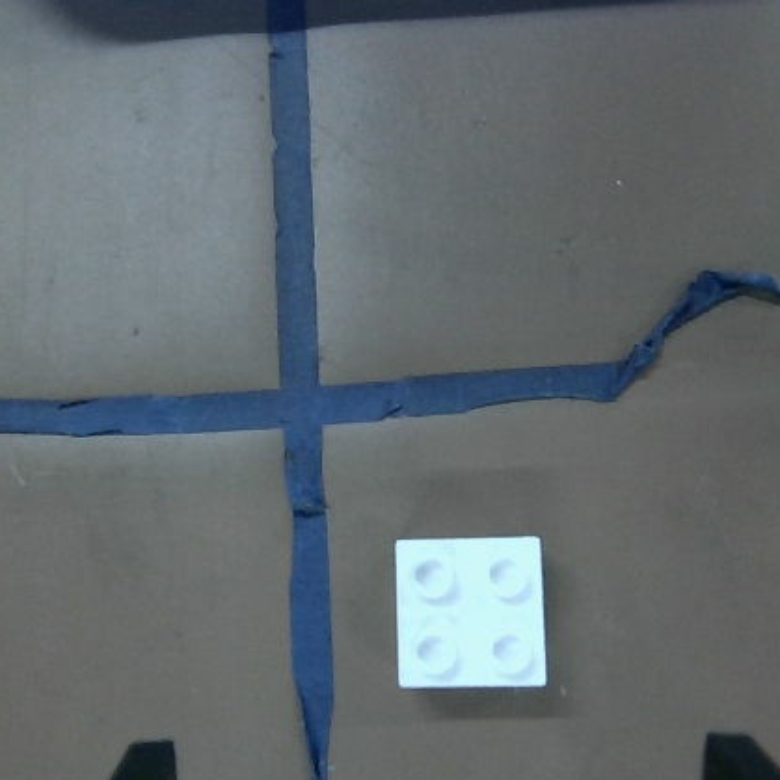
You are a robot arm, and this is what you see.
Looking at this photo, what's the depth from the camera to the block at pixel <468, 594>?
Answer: 0.19 metres
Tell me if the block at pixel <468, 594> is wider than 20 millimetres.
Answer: yes
